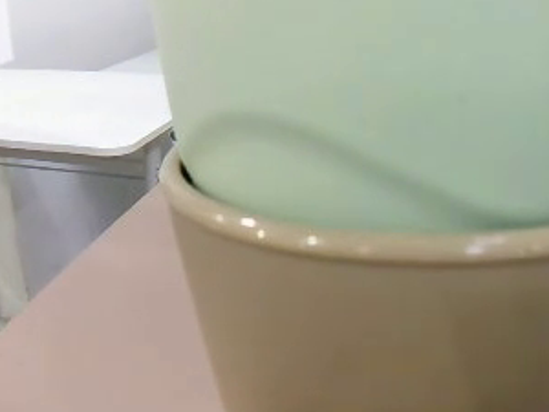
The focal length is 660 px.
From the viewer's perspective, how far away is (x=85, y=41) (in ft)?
7.627

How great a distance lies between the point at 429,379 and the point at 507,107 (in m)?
0.029

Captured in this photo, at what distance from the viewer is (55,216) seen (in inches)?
92.14

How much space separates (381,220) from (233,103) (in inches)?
0.78

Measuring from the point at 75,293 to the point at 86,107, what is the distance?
817 millimetres

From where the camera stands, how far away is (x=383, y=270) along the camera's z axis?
0.063m

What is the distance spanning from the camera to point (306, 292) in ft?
0.223

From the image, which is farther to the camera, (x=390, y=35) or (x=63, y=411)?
(x=63, y=411)

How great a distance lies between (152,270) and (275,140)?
651mm

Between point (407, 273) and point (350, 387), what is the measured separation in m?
0.016

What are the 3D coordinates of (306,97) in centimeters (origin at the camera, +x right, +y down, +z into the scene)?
(0.3, -1.1, 6.5)

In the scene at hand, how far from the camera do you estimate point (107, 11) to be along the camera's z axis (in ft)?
7.998

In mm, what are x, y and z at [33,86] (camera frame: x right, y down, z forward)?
(-602, -288, 1560)

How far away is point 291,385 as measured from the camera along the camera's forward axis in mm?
75

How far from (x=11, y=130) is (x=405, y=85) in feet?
4.166

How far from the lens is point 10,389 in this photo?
506 millimetres

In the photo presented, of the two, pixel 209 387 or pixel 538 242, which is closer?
pixel 538 242

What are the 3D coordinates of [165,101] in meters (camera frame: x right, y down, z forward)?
(-0.240, -0.224, 1.423)

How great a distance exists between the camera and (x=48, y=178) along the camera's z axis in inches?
88.38

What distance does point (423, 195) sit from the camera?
0.211 feet
